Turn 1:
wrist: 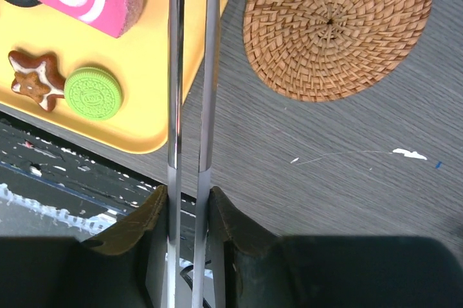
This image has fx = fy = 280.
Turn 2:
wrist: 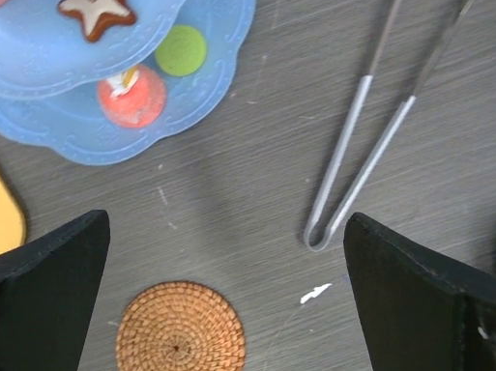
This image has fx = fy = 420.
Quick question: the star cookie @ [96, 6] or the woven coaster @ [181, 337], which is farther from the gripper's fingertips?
the woven coaster
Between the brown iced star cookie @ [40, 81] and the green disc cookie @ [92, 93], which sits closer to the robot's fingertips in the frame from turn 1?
the green disc cookie
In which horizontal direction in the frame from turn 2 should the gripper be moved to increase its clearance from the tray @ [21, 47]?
right
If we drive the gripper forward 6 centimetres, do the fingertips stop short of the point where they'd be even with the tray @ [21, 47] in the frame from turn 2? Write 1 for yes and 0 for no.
1
